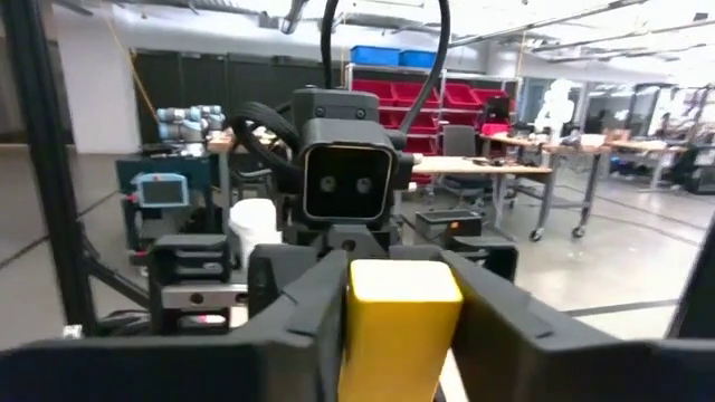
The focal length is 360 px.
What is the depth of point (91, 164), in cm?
511.7
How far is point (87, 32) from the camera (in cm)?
482.2
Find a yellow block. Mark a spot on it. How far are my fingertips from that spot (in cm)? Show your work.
Where the fingertips would meet: pixel (394, 265), depth ≈ 10.9 cm
Yellow block: pixel (403, 292), depth ≈ 8.2 cm
Forward = object depth - fingertip depth = 8.2 - 10.9 = -2.7 cm
Right of the fingertips ≈ 0.0 cm
Down from the fingertips ≈ 0.2 cm
Distance = √(forward² + right² + down²) = √((-2.7)² + 0.0² + 0.2²) = 2.7 cm
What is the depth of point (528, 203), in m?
4.96
